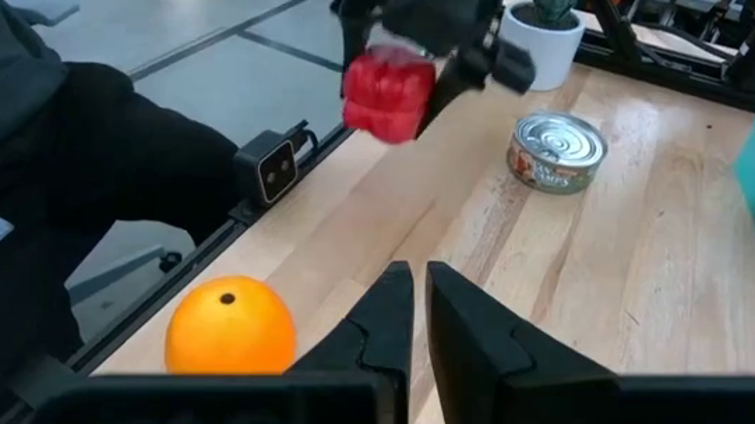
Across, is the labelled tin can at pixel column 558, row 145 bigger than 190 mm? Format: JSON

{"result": false}

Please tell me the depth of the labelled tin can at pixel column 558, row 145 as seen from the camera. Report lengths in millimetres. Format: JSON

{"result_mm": 411}

